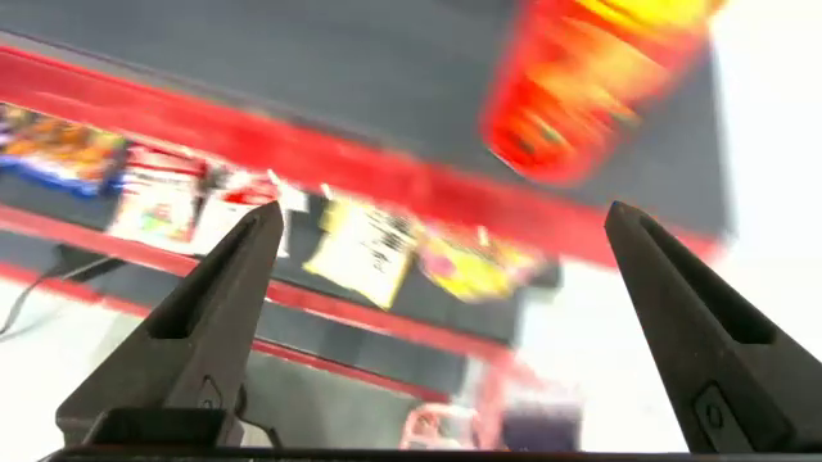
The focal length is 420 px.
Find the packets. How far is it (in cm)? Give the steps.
Position in the image: (374, 250)
Edge pixels: (325, 235), (406, 268)
Size in the image = √((406 − 325)² + (268 − 235)²) = 87 px
Physical size ≈ 13.3 cm
Depth = focal length × physical size / size in the image = 420 × 13.3 / 87 = 64.2 cm
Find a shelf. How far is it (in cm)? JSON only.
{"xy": [258, 128], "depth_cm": 25.5}
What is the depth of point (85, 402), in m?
0.064
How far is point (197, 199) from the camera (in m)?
0.656
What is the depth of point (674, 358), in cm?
9.0
